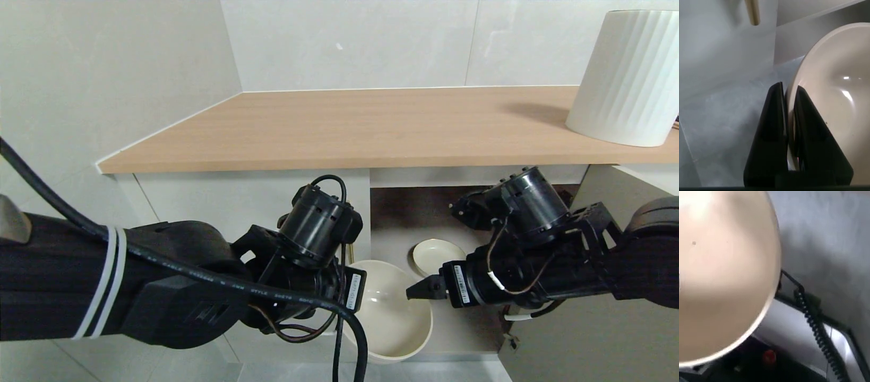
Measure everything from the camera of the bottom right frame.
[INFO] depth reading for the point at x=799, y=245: 77.5 centimetres
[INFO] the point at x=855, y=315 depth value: 73.6 centimetres
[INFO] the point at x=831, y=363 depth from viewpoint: 51.3 centimetres
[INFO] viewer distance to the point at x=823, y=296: 76.5 centimetres
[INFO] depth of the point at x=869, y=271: 71.0 centimetres
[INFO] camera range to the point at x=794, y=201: 76.6 centimetres
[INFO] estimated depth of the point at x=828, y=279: 75.4 centimetres
